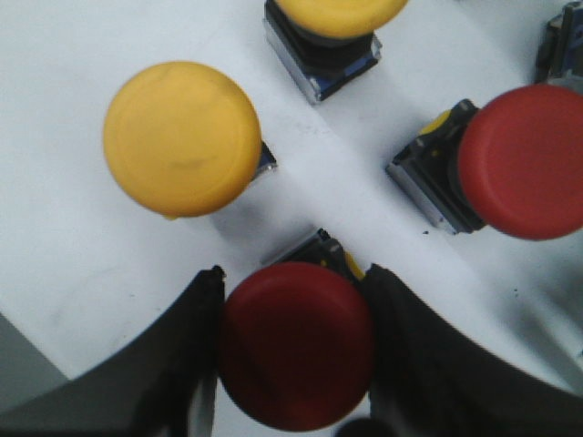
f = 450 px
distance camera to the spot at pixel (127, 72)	18.0cm
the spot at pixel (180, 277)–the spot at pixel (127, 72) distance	8.5cm
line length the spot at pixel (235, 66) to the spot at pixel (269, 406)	12.9cm
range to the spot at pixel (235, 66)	18.1cm
